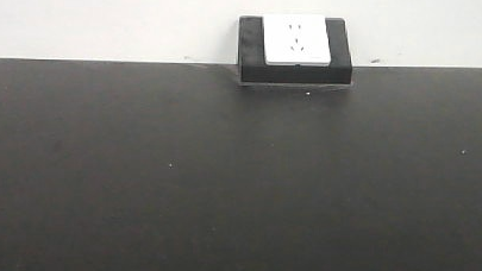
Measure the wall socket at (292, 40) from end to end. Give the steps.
Physical size ≈ 8.4 cm
Opposite edges: (264, 40), (327, 40)
Size in pixels = 327 − 264 = 63 px
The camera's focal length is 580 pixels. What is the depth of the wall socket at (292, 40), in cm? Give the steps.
Depth = focal length × physical size ÷ size in pixels = 580 × 8.4 ÷ 63 = 77.3 cm
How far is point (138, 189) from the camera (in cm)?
49.3
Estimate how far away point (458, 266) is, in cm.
41.1
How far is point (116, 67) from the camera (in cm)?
80.7
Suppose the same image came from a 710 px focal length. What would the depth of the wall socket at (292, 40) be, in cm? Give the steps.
Depth = focal length × physical size ÷ size in pixels = 710 × 8.4 ÷ 63 = 94.7 cm
